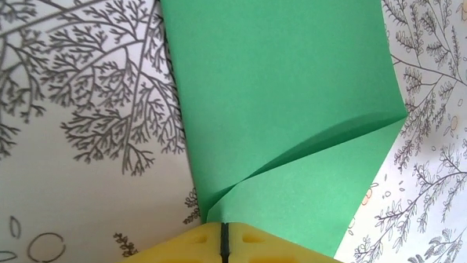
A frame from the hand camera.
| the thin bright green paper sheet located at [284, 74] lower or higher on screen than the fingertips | higher |
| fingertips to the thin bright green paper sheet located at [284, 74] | 0.02 m right / 0.04 m up / 0.03 m forward |
